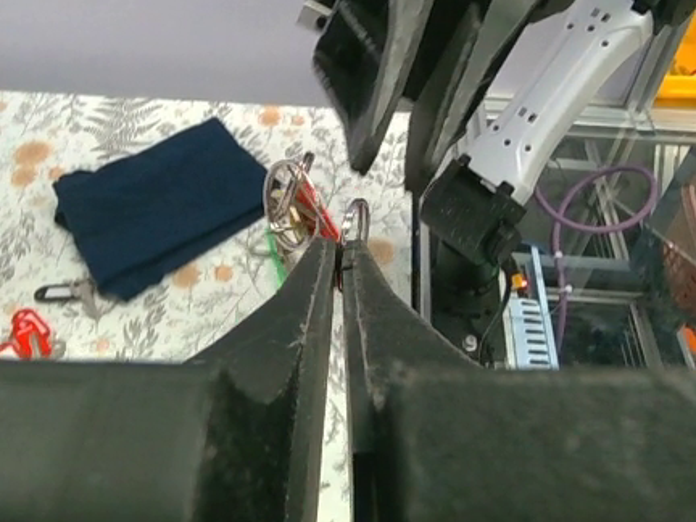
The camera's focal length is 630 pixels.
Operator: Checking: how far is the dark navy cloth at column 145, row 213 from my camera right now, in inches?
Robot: Roughly 27.0 in from the viewpoint.
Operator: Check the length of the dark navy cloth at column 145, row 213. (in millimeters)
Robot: It's 216 mm long.
